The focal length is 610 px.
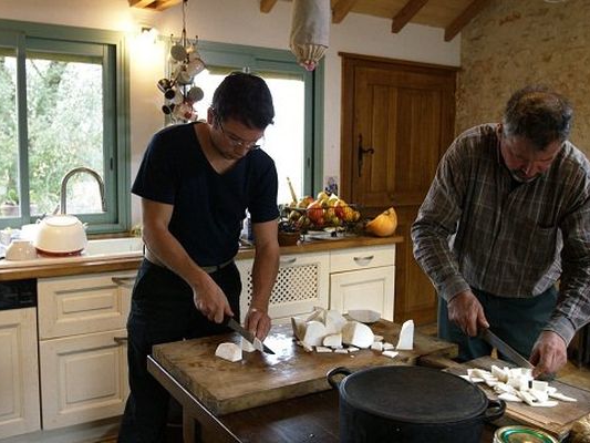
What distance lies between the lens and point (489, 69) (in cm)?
451

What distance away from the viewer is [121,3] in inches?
125

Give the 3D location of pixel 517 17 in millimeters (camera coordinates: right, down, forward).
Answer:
(1557, -1430, 4307)

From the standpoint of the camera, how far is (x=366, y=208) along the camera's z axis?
4.28 m

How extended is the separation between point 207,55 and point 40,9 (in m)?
0.90

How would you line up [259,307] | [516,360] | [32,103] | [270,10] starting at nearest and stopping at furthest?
[516,360] < [259,307] < [32,103] < [270,10]

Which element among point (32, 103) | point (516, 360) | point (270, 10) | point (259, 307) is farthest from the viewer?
point (270, 10)

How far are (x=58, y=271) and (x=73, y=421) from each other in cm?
67

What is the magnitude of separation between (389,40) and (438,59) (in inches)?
20.7

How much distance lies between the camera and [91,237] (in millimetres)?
3148

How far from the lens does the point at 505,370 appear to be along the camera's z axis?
1412 mm

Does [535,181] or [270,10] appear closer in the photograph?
[535,181]

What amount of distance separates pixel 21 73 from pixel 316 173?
1.82 meters

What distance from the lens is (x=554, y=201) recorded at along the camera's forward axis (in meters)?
1.71

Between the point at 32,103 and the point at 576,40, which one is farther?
the point at 576,40

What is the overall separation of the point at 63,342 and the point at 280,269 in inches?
40.7

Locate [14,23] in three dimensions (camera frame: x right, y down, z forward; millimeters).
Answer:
(-1329, -937, 2904)

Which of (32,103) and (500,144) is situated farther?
(32,103)

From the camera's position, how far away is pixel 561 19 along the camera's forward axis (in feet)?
13.3

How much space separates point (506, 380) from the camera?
54.0 inches

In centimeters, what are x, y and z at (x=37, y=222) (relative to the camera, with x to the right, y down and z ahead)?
(-129, 0, 307)

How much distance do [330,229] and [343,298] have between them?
1.22ft

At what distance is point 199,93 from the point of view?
3.17 m
